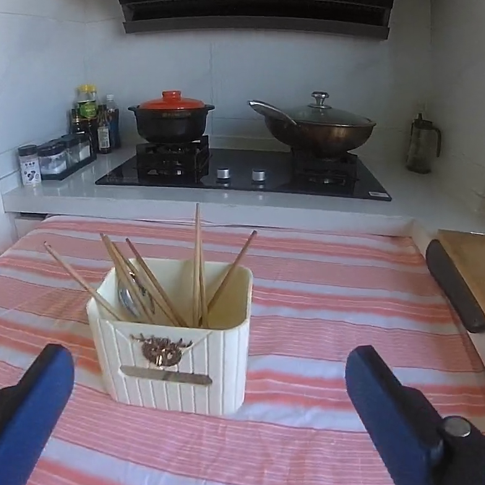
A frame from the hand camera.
To fix the centring error on the red-lidded pot at column 168, row 120, should the camera be rotated right or left?
1) left 2) right
Answer:
1
If the red-lidded pot at column 168, row 120 were knocked straight sideways toward the farther of the photo's left and right edges, which edge would it head for, right or left?
1) left 2) right
Answer:
2
